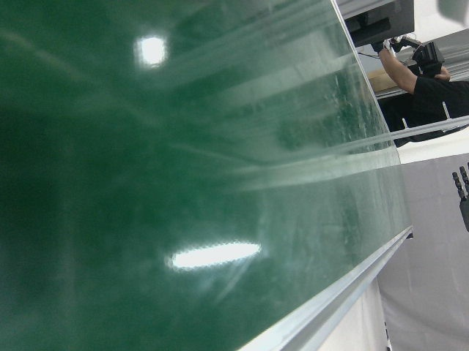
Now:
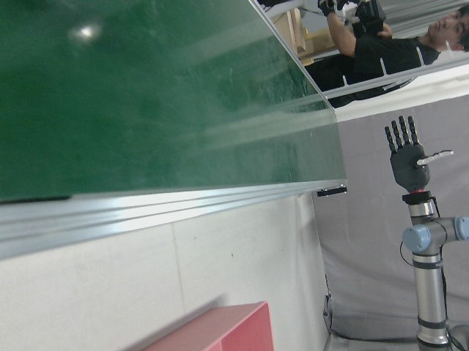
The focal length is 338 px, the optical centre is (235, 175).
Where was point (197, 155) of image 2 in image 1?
[366, 224]
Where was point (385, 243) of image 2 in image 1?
[452, 294]
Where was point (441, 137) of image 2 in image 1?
out of view
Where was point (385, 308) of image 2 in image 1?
out of view
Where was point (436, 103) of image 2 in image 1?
out of view
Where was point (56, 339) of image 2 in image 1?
out of view
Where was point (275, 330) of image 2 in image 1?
out of view
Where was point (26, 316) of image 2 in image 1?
out of view
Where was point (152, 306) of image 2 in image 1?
out of view
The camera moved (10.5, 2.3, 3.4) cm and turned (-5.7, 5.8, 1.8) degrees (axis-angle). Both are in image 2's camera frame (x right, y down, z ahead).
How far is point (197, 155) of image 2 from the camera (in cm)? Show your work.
In image 1: (366, 224)
Lens distortion: small
Corrected for the turn = (366, 224) rotated by (5.7, -5.8, -1.8) degrees = (328, 186)
Parallax in x = 328 − 197 = 131 px
Pixels from centre = 328 − 235 = 93 px
Depth = (focal length × move right − pixels from centre × move ahead) / parallax = (338 × 10.5 − 93 × 3.4) / 131 = (3549 − 316.2) / 131 = 3232.8 / 131 = 24.7 cm
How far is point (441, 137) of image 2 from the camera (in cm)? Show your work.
In image 1: out of view, so can't triangulate
Estimated depth ≈ 139.5 cm
